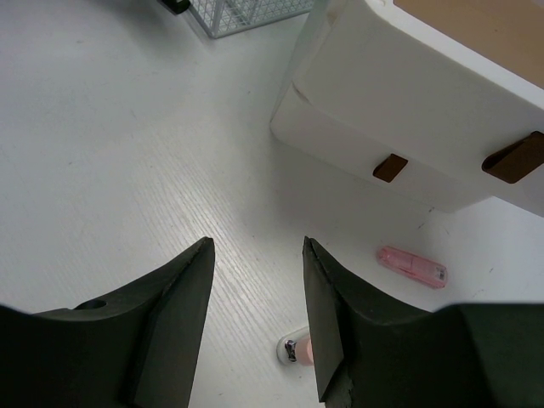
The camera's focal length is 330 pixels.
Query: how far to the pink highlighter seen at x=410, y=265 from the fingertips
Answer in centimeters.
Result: 27.5
